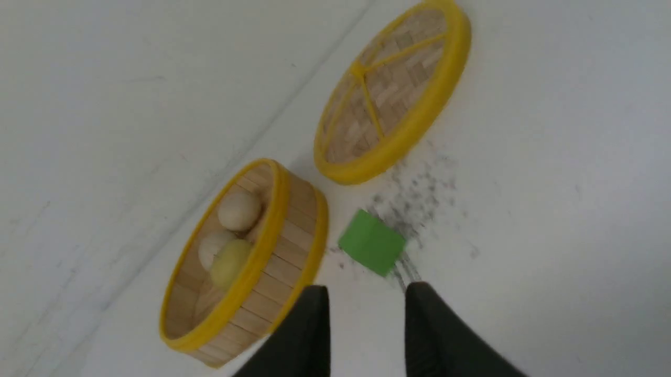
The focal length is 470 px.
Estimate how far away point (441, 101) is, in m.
0.431
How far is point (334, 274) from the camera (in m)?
0.439
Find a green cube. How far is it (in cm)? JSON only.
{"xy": [371, 242], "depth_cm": 36.7}
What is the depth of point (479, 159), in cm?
36.2
